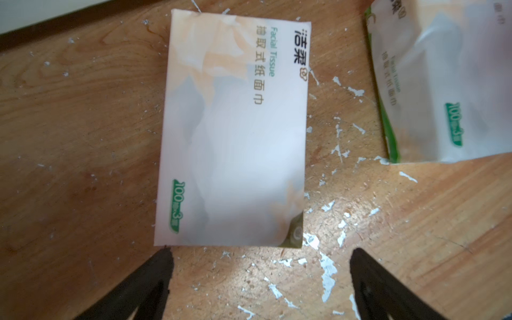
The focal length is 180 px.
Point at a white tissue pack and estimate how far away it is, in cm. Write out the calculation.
Position in the image: (233, 154)
Edge pixels: (228, 245), (238, 16)
Span in pixels = sqrt((238 - 228)^2 + (245 - 16)^2) = 229 px
Actual span: about 12.3 cm
Distance from the camera = focal length * actual span / span in pixels = 180 * 12.3 / 229 = 9.7 cm
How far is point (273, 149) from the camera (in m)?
0.101
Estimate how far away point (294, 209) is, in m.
0.102
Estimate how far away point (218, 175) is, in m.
0.099
